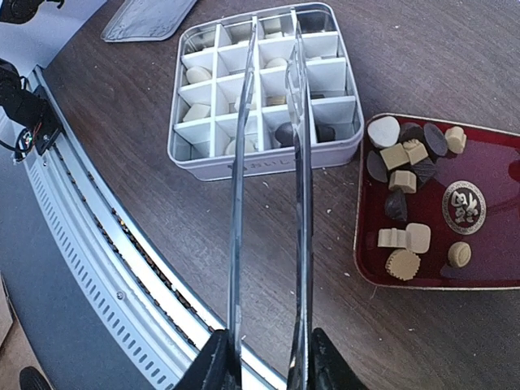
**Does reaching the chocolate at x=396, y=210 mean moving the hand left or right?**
Right

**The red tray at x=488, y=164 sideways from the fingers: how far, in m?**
Right 0.25m

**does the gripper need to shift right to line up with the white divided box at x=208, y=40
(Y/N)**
N

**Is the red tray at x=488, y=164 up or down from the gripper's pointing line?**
Up

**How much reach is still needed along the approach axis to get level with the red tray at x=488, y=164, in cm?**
16cm

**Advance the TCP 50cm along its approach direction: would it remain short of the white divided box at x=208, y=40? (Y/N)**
N

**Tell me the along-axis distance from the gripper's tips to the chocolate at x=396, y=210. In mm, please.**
138mm

